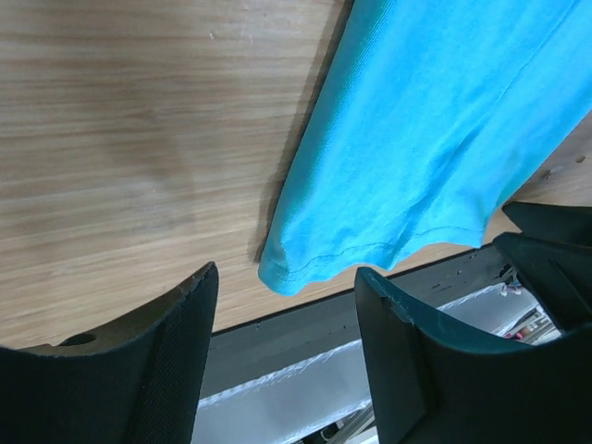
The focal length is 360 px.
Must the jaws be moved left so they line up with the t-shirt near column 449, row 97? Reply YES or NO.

NO

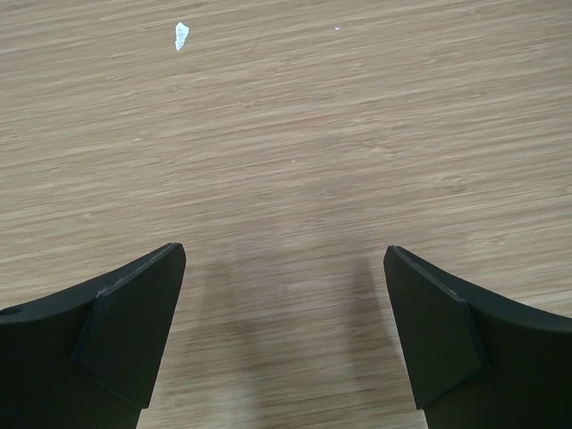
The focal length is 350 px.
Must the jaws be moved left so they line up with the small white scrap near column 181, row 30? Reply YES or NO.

YES

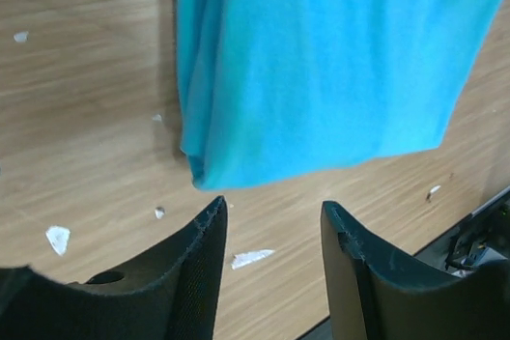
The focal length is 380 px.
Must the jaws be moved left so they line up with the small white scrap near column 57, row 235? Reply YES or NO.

YES

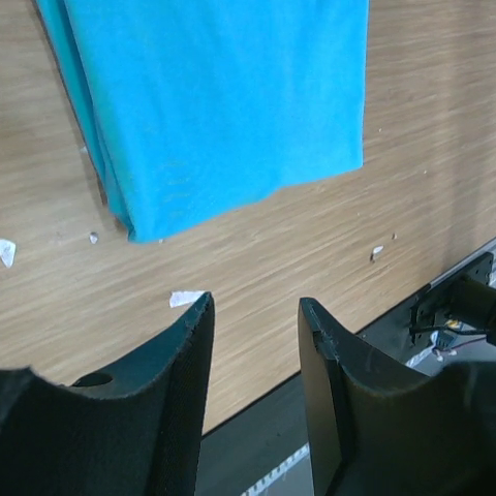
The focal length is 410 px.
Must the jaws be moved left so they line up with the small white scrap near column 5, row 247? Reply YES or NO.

YES

